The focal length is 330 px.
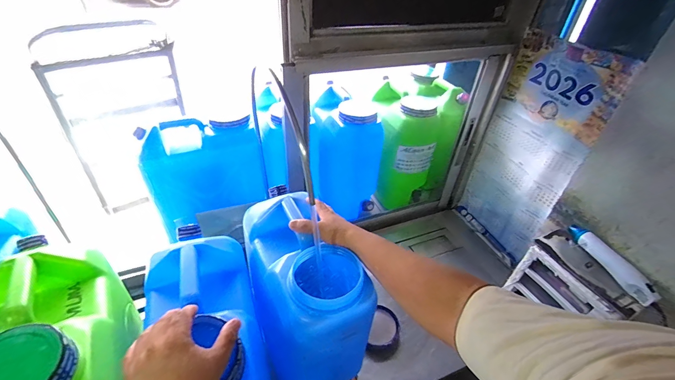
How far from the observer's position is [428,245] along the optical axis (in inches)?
44.18

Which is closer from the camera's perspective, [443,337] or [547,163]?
[443,337]

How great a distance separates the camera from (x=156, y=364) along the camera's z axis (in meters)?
0.356

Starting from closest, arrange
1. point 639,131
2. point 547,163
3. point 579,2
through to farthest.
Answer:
1. point 639,131
2. point 547,163
3. point 579,2

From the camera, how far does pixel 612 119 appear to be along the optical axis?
27.97 inches

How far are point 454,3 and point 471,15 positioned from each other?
0.231ft

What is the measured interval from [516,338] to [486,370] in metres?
0.051

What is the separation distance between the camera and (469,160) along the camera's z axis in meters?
1.119

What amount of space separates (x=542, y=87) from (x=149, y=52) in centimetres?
117.8

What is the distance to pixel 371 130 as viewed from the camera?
1000mm

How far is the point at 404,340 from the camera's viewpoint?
844 mm

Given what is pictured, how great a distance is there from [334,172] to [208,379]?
0.790 metres

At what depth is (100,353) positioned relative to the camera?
44.5 centimetres

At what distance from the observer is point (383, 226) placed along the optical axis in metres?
1.196

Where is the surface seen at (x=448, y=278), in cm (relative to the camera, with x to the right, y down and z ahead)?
(14.4, 11.5, 42.6)

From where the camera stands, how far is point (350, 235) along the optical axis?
560 millimetres

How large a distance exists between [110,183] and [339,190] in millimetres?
823

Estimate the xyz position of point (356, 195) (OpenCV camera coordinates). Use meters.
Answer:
(0.068, 0.020, 1.164)

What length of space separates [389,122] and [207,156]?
0.559 meters

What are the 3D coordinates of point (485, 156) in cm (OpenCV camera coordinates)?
(48.2, -10.7, 106.5)

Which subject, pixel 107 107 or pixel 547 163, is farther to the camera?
pixel 107 107

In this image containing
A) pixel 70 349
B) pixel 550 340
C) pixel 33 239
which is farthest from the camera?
pixel 33 239

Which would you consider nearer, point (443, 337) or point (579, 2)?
point (443, 337)
